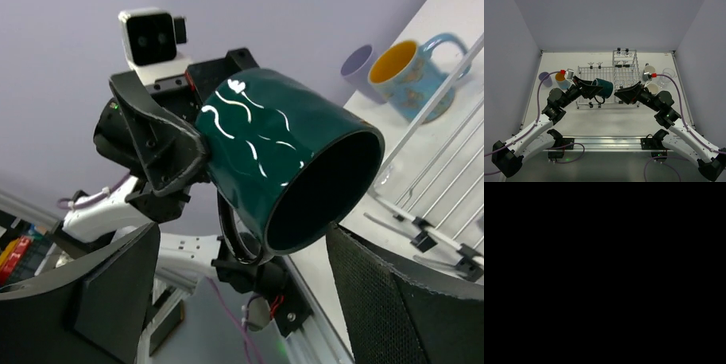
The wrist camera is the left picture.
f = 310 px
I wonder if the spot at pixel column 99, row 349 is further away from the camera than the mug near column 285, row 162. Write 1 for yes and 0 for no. 0
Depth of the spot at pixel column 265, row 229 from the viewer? 15 centimetres
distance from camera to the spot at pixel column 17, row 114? 64 centimetres
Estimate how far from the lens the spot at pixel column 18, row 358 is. 6 centimetres
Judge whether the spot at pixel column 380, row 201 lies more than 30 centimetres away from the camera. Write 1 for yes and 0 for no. 1
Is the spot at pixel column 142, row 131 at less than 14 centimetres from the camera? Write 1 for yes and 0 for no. 0
